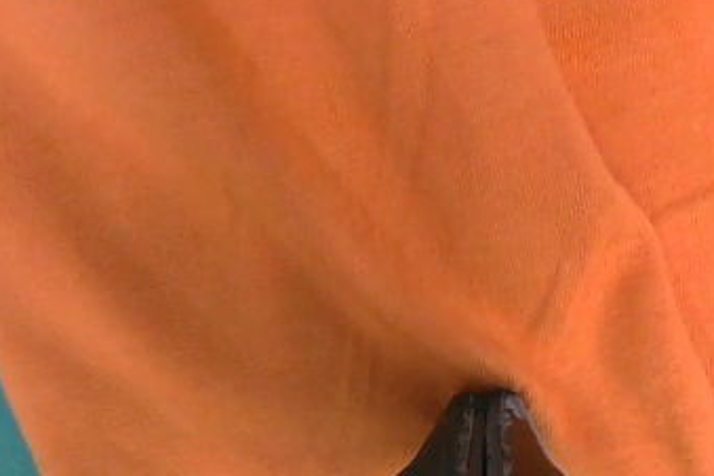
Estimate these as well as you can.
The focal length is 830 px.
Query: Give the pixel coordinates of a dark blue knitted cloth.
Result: I don't see the dark blue knitted cloth anywhere in the frame.
